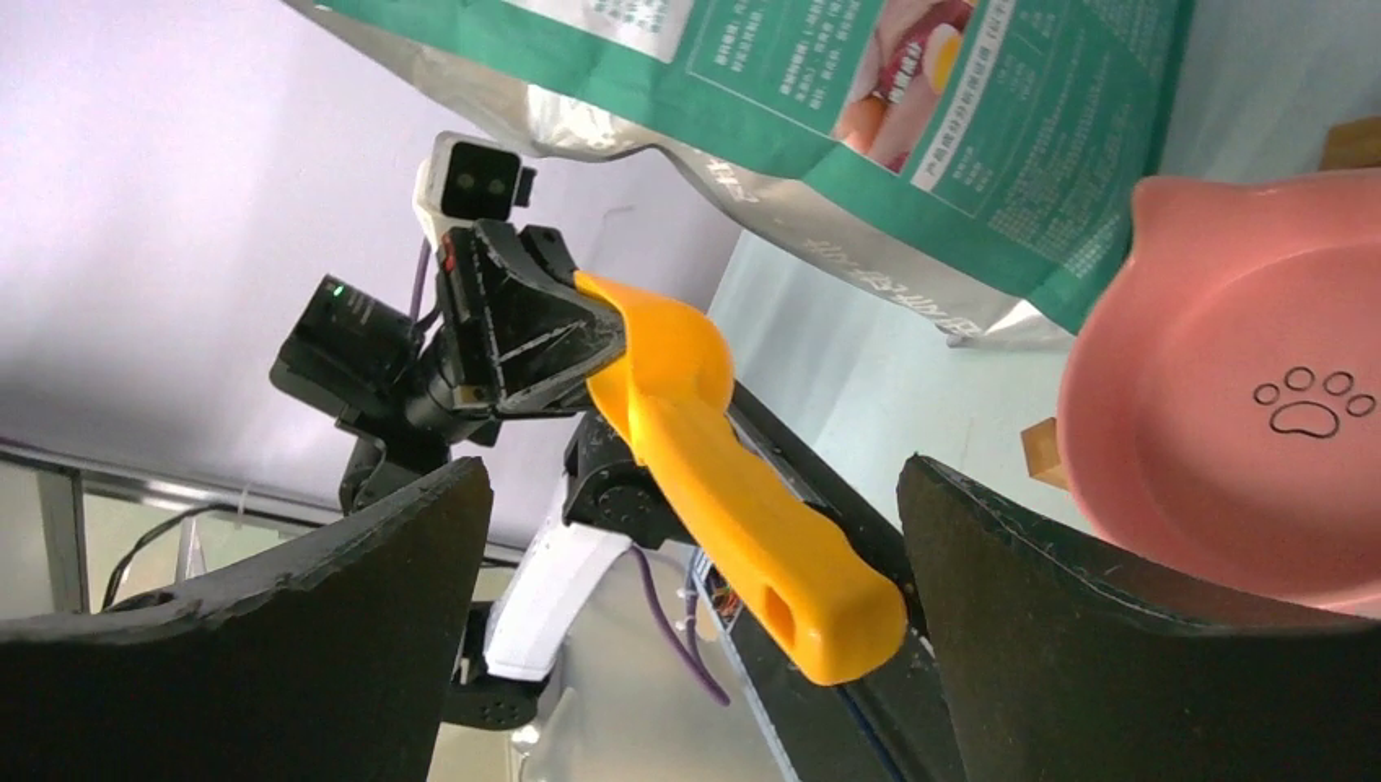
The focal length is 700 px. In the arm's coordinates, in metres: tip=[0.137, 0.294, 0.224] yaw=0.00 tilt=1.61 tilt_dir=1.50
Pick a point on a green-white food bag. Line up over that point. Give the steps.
Green-white food bag: pixel (917, 134)
Where the gripper would land: (790, 505)
Error right in the image ~ 0.043 m
Error up in the image ~ 0.139 m
Image right, in the arm's axes = (cos(yaw), sin(yaw)) = (cos(0.00), sin(0.00)) = (1.000, 0.000)
Image up, in the arm's axes = (-sin(yaw), cos(yaw)) = (0.000, 1.000)
Move = error right * image right + error up * image up = 0.043 * (1.000, 0.000) + 0.139 * (0.000, 1.000) = (0.043, 0.139) m
Target = tip + move = (0.137, 0.294) + (0.043, 0.139) = (0.180, 0.433) m
Distance to move = sqrt(0.043**2 + 0.139**2) = 0.145 m
Lined up before moving (within 0.02 m)? 0.145 >= 0.02, so no
